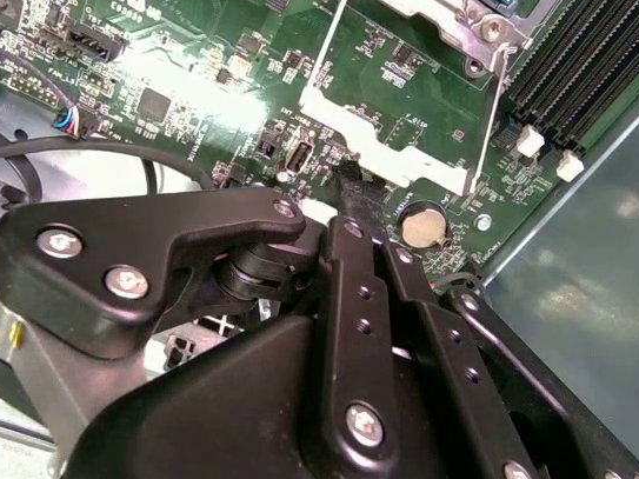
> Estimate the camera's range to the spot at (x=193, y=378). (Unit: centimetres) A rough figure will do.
That's 7 cm.
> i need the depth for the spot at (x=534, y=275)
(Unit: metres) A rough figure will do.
The spot at (x=534, y=275) sits about 0.20 m away.
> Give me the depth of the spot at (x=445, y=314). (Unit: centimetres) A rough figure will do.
I'd say 10 cm.
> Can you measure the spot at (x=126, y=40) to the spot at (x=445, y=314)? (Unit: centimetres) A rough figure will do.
About 15 cm.
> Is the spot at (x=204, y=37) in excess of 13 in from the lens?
no
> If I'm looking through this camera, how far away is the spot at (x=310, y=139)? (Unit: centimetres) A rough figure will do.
The depth is 19 cm.
